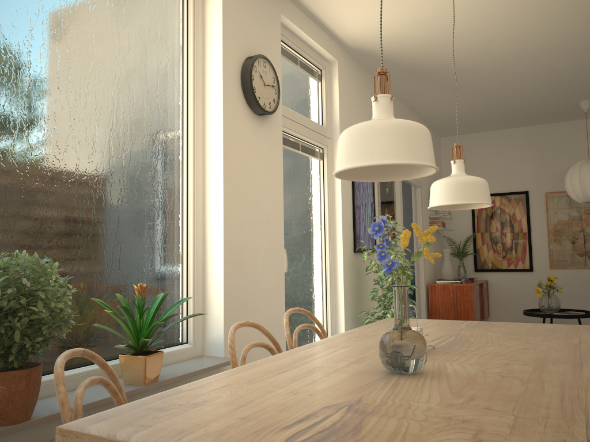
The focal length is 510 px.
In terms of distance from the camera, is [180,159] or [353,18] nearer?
[180,159]

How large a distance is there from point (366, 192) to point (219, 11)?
7.74ft

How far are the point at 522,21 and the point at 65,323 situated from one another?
3956mm

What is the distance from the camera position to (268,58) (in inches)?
131

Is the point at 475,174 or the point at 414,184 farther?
the point at 475,174

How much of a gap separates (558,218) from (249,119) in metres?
5.53

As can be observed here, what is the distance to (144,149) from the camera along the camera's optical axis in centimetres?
256

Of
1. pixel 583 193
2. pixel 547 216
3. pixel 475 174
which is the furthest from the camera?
pixel 475 174

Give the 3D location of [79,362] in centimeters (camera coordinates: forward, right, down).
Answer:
(215, -91, 61)

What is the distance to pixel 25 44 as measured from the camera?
2016 mm

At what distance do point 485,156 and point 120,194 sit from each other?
6.32 m

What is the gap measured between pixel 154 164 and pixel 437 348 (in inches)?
66.5

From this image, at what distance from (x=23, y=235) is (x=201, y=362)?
1.08 m

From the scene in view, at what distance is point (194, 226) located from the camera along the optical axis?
2.81 meters

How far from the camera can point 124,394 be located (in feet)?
4.59

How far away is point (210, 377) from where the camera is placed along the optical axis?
123 centimetres

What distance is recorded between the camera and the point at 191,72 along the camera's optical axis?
9.45 feet

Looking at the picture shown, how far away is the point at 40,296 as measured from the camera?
1.63 metres

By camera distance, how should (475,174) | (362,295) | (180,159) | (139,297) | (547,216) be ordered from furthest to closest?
(475,174) > (547,216) > (362,295) > (180,159) > (139,297)

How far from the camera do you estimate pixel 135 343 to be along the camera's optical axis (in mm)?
2170

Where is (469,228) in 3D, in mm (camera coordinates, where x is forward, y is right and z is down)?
(7559, 2578, 162)

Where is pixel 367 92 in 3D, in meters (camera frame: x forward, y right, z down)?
(5.02, 0.72, -1.23)

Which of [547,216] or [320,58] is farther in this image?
[547,216]
